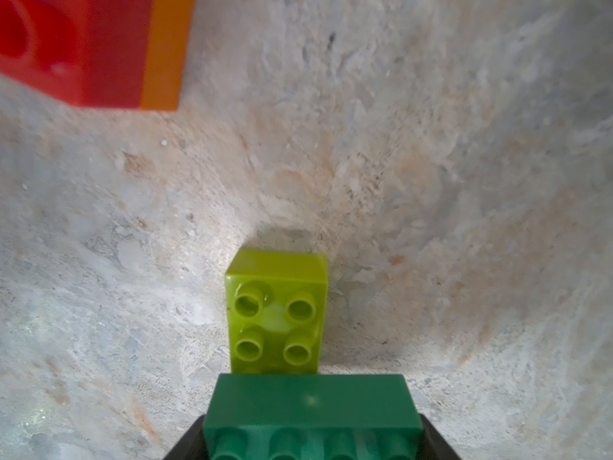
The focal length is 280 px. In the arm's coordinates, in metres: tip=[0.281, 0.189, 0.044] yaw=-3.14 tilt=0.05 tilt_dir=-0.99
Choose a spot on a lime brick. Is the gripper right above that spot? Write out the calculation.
Lime brick: pixel (277, 313)
Where the gripper would land: (307, 427)
Error right in the picture ≈ -0.010 m
Error up in the picture ≈ 0.036 m
Picture right, in the arm's axes = (cos(yaw), sin(yaw)) = (cos(-3.14), sin(-3.14)) = (-1.000, -0.002)
Picture up, in the arm's axes = (-sin(yaw), cos(yaw)) = (0.002, -1.000)
Move = error right × picture right + error up × picture up = -0.010 × (-1.000, -0.002) + 0.036 × (0.002, -1.000) = (0.010, -0.036) m
Target = tip + move = (0.281, 0.189) + (0.010, -0.036) = (0.291, 0.153) m
Length of the move = √(0.010² + (-0.036)²) = 0.037 m
Lined up (within 0.02 m)? 0.037 ≥ 0.02, so no
